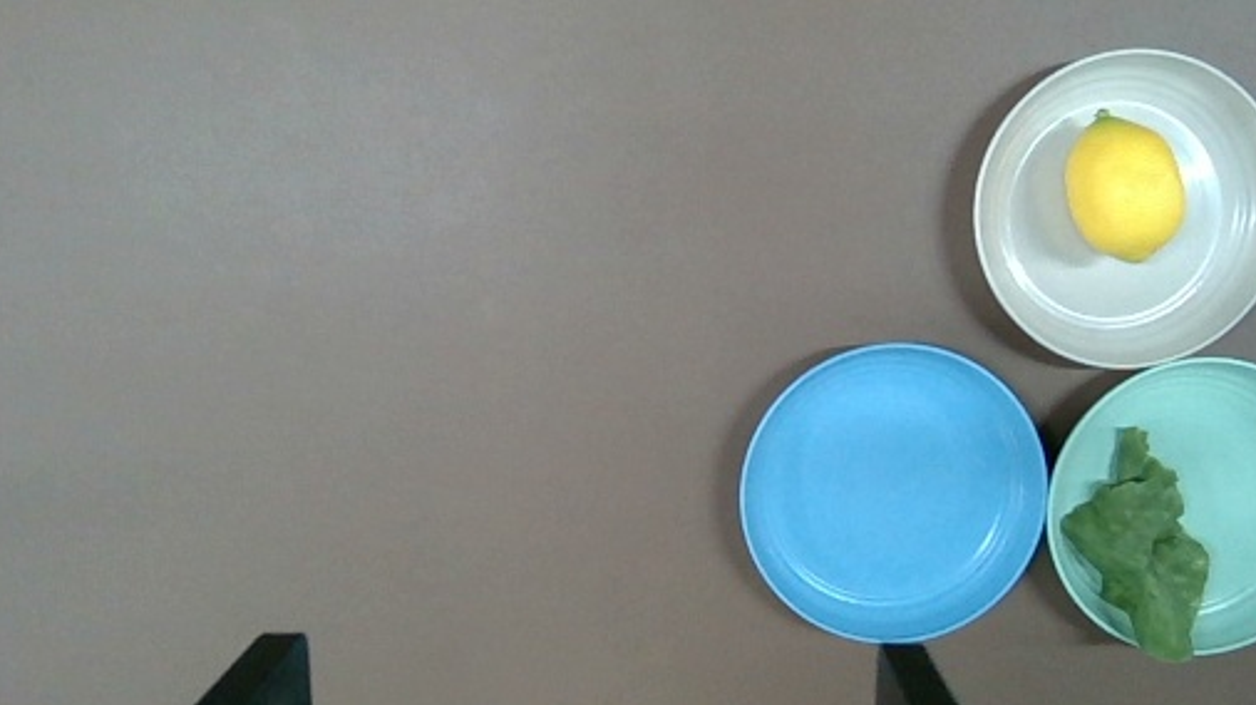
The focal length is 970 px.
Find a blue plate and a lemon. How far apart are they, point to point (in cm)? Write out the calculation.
Blue plate: at (892, 475), depth ≈ 62.9 cm
Lemon: at (1125, 184), depth ≈ 55.5 cm
Difference across the image ≈ 21.5 cm
Depth difference = 62.9 − 55.5 = 7.4 cm
Straight-line distance = √(difference across the image² + depth difference²) = √(21.5² + 7.4²) = 22.7 cm
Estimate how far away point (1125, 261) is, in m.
0.582
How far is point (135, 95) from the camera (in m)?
0.615
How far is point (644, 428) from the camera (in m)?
0.635
